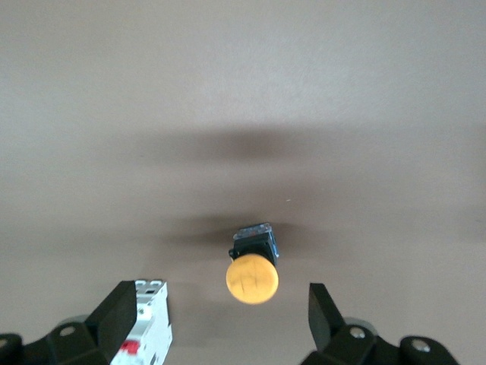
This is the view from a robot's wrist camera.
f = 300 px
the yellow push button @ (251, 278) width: 3.9 cm
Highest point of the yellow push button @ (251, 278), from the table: 7.8 cm
